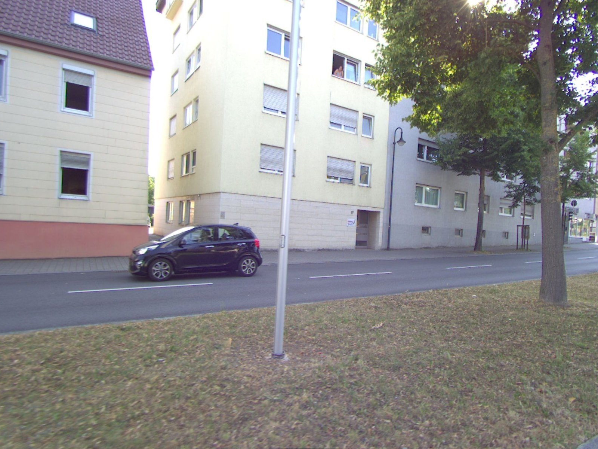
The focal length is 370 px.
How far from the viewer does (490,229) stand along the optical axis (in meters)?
28.4

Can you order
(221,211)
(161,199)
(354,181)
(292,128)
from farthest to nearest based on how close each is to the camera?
(161,199) → (354,181) → (221,211) → (292,128)

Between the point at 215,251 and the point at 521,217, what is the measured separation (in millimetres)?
30306

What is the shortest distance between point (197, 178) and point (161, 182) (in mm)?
7809

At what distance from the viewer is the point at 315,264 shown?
13615mm

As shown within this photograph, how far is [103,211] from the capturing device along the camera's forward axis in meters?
13.7

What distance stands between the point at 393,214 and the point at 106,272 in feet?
52.9

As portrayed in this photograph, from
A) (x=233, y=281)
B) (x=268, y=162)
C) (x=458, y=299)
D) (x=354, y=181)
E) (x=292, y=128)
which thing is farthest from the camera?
(x=354, y=181)

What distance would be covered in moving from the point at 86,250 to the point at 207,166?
6.16 metres

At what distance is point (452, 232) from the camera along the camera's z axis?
25.7m

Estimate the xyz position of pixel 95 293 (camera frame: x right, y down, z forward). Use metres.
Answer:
(-4.09, 1.34, 7.53)

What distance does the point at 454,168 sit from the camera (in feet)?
74.2

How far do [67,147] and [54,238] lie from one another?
304 cm

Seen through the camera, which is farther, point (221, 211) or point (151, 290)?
point (221, 211)

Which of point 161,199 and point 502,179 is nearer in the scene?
point 161,199

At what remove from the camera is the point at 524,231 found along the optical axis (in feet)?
88.1

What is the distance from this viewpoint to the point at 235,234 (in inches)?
426

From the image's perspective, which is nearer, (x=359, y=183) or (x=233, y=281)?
(x=233, y=281)

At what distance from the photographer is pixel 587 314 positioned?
5.71m

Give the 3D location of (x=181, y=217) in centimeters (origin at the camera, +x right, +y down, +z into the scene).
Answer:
(-669, -41, 2125)

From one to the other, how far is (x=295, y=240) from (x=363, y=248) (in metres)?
4.06

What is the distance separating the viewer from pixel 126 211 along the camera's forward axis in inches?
556

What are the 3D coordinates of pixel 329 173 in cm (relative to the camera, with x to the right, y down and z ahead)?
(166, -262, 1978)
